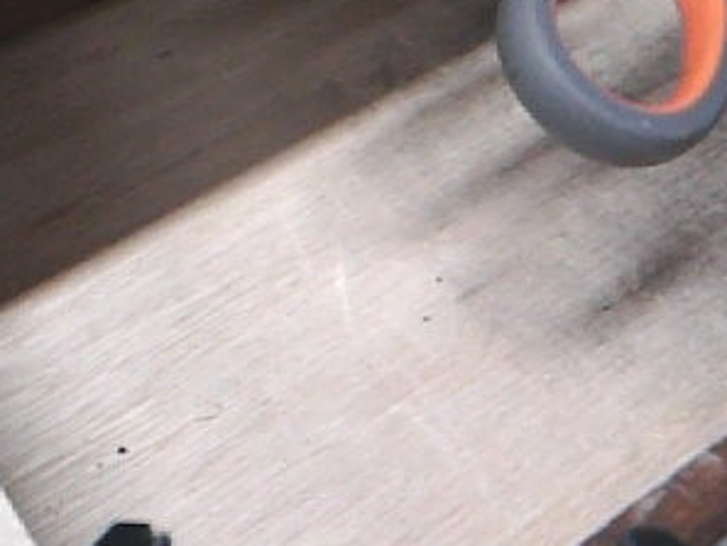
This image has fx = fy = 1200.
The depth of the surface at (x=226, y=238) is 26.9 cm.
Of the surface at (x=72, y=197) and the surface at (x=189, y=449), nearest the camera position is the surface at (x=189, y=449).
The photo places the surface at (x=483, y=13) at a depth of 31.5 cm.
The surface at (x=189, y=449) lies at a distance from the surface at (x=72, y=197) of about 7.6 cm.
